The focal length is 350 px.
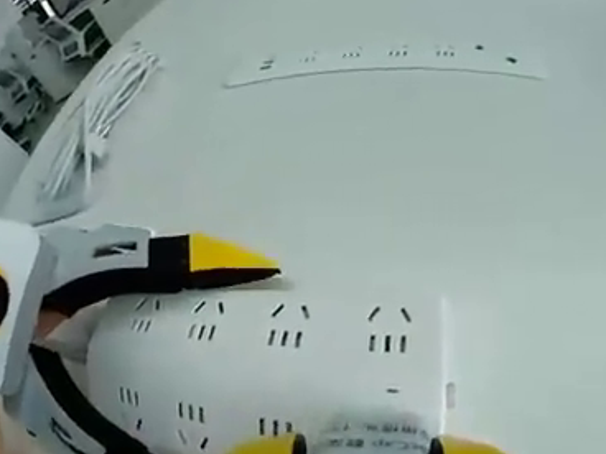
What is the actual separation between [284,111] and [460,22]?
226 mm

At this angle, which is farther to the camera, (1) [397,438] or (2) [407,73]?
(2) [407,73]

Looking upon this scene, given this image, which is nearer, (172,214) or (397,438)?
(397,438)

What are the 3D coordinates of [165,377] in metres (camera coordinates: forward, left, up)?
(0.157, 0.074, -0.073)

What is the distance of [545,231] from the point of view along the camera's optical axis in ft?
0.556

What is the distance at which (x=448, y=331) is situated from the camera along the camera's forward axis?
0.520 feet

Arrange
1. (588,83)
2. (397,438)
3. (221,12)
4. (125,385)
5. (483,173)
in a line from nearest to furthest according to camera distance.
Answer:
(397,438) → (125,385) → (483,173) → (588,83) → (221,12)

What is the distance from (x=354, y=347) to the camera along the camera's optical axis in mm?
140

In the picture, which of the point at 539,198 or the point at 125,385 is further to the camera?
the point at 539,198

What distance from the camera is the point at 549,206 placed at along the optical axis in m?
0.177

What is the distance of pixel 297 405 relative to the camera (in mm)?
133

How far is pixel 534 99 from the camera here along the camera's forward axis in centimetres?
22.6

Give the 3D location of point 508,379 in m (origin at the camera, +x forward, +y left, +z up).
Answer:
(0.137, -0.100, -0.074)

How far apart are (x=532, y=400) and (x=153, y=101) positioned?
448 mm

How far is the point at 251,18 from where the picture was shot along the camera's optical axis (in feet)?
1.396

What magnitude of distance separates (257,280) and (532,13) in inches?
17.57

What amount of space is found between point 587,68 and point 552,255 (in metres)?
0.245

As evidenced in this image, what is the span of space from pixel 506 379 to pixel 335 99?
237 millimetres

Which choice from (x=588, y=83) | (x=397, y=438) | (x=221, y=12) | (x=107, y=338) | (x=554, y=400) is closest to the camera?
(x=397, y=438)

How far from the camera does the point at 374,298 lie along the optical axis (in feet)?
0.496

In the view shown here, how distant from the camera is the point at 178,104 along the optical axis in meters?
0.342

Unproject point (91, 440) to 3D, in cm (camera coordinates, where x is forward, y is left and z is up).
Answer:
(12.0, 10.9, -9.2)

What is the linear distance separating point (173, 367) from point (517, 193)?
223 millimetres
